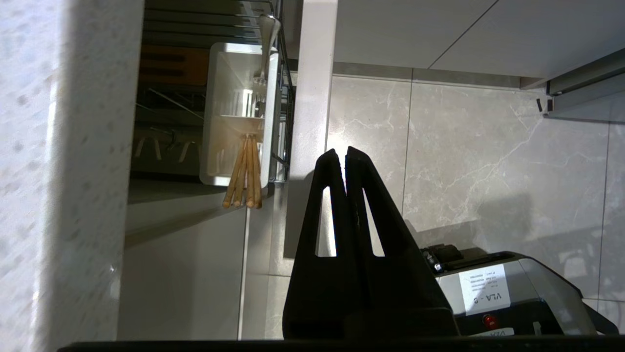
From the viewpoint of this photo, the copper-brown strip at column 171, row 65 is 36.8 centimeters away.
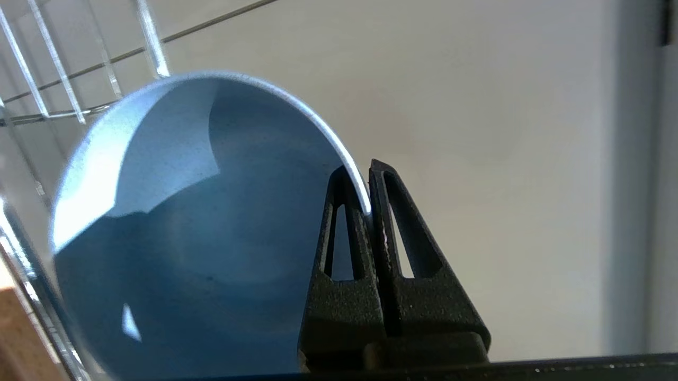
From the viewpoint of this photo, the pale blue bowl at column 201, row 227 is 17.7 centimeters away.
